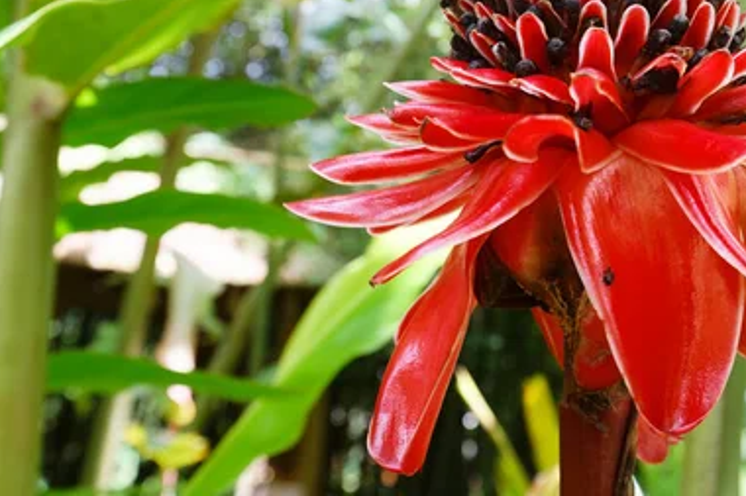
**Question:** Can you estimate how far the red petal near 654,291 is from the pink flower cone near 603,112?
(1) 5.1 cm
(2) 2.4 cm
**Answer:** (1) 5.1 cm

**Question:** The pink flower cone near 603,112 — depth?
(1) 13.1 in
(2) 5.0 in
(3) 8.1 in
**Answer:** (1) 13.1 in

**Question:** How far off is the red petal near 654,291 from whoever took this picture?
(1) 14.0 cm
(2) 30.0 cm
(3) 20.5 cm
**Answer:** (2) 30.0 cm

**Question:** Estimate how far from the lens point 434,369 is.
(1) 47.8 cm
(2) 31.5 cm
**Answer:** (2) 31.5 cm

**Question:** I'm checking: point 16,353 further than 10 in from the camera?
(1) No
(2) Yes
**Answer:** (2) Yes

